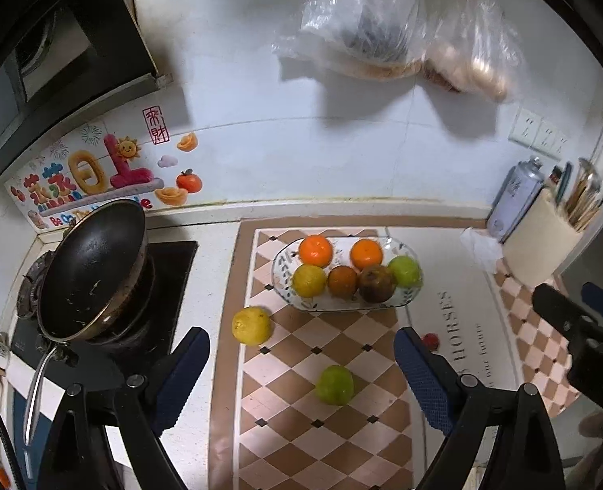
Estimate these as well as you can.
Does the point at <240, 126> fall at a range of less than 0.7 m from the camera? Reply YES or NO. YES
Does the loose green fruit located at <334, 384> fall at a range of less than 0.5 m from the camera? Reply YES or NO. YES
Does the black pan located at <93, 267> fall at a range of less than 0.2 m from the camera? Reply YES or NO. NO
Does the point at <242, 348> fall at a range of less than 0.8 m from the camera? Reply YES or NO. YES
